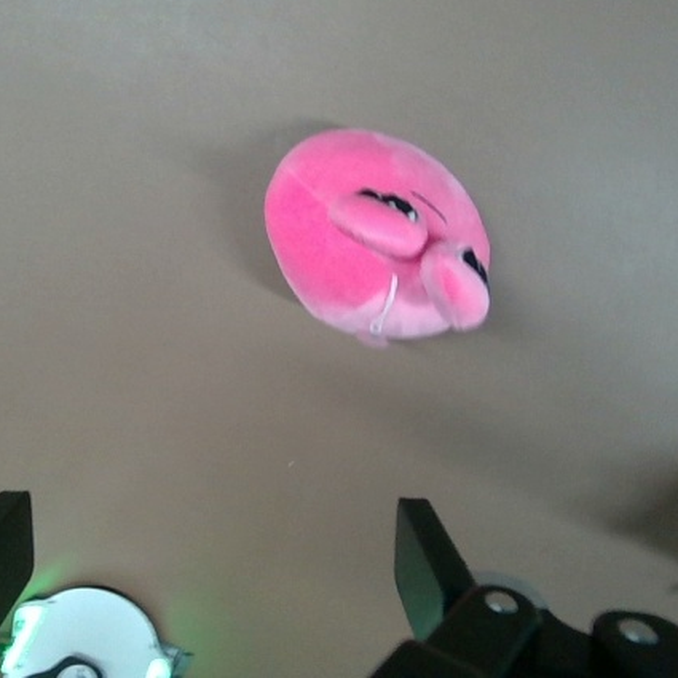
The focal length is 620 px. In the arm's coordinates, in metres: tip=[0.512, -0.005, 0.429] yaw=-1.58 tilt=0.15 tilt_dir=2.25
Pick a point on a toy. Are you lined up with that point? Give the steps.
Toy: at (374, 230)
Spot straight below the gripper: (294, 287)
Gap right in the picture ≈ 0.057 m
Gap up in the picture ≈ 0.065 m
Picture right, in the arm's axes = (cos(yaw), sin(yaw)) = (cos(-1.58), sin(-1.58)) = (-0.009, -1.000)
Picture up, in the arm's axes = (-sin(yaw), cos(yaw)) = (1.000, -0.009)
Move = gap right * picture right + gap up * picture up = 0.057 * (-0.009, -1.000) + 0.065 * (1.000, -0.009) = (0.064, -0.058) m
Target = tip + move = (0.512, -0.005) + (0.064, -0.058) = (0.576, -0.063) m
Length of the move = sqrt(0.064^2 + (-0.058)^2) = 0.086 m
Lined up (within 0.02 m)? 0.086 >= 0.02, so no
